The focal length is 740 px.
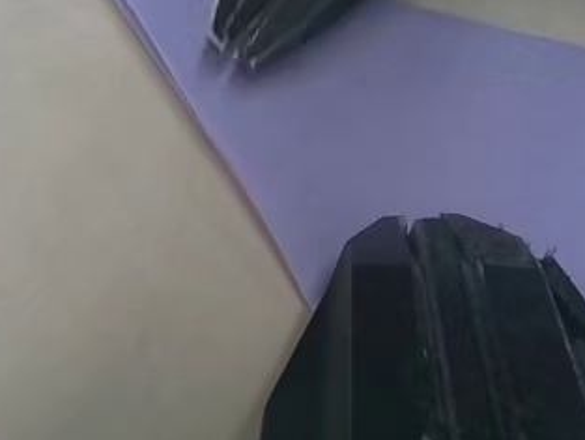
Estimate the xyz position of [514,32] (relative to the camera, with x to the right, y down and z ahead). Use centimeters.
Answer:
(3.8, -3.2, 12.1)

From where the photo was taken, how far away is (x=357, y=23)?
0.111 metres

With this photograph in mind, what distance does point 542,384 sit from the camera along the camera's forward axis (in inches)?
2.37

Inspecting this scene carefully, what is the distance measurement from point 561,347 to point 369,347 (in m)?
0.017

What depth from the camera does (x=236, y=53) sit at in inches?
4.11

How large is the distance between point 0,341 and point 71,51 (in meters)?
0.042

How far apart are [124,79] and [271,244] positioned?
0.106ft

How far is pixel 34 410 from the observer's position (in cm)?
8.6

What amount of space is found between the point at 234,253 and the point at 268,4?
0.113 feet

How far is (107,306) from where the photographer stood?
0.092 metres

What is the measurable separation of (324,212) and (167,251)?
0.021 m

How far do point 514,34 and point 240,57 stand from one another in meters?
0.048

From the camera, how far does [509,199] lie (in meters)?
0.104

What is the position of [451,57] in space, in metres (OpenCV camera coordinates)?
(0.025, -0.026, 0.113)

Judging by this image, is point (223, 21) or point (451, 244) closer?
point (451, 244)

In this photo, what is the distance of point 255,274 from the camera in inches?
3.80

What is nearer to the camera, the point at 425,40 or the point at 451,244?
the point at 451,244

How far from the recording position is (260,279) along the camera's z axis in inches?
3.79

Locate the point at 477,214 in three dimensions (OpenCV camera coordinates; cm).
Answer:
(2.6, -0.1, 10.2)

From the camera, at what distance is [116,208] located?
9.8cm
